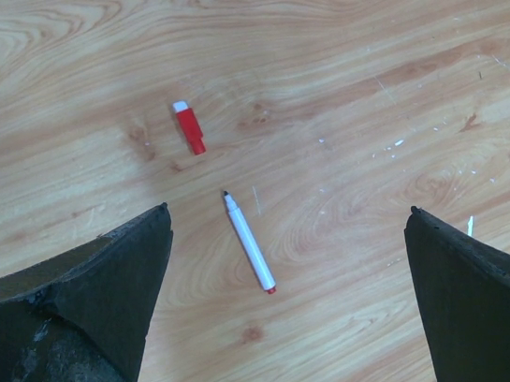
The loose red cap near <189, 126> sideways from the fingers: how far? I need it in metres. Just the number. Use signs: + is right. Answer: -0.074
Going 0.08 m along the direction the fingers point: short of the loose red cap near <189, 126> still? Answer: Yes
